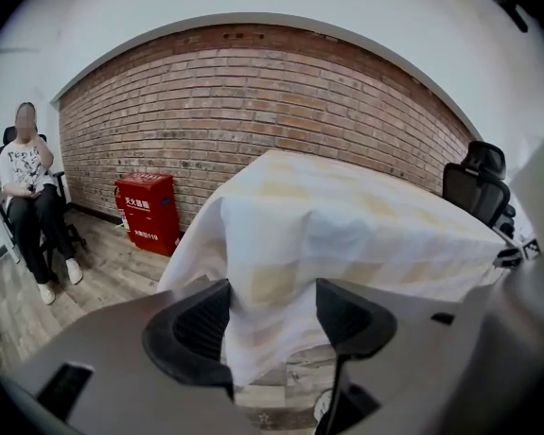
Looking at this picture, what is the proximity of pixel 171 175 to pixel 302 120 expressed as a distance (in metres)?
0.873

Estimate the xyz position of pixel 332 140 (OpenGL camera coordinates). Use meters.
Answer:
(0.338, 0.428, -0.696)

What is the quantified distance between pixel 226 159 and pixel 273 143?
285 millimetres

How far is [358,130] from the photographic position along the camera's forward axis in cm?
65.5

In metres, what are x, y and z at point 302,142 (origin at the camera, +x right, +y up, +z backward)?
(0.165, 0.410, -0.710)

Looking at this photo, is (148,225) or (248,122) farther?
(148,225)

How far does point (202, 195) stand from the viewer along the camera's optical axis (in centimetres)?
87.6

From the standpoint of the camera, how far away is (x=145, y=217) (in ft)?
2.431

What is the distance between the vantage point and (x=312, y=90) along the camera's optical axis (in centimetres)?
57.1

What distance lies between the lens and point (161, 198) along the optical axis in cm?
74.6

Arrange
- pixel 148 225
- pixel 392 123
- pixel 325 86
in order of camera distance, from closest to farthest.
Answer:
1. pixel 325 86
2. pixel 392 123
3. pixel 148 225

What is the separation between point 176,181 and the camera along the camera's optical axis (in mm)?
830

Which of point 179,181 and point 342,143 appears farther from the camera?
point 179,181

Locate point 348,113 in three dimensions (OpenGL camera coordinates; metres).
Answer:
(0.423, 0.568, -0.617)

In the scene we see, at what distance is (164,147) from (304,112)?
868 mm

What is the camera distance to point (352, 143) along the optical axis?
2.277 ft

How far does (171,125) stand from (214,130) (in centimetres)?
29.1

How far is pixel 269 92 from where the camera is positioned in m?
0.587

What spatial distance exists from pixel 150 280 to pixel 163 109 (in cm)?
106.4

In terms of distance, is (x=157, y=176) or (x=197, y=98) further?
(x=157, y=176)

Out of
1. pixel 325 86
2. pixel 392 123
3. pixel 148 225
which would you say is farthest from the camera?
pixel 148 225

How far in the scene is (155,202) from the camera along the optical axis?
0.707 meters

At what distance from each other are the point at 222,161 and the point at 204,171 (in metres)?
0.136
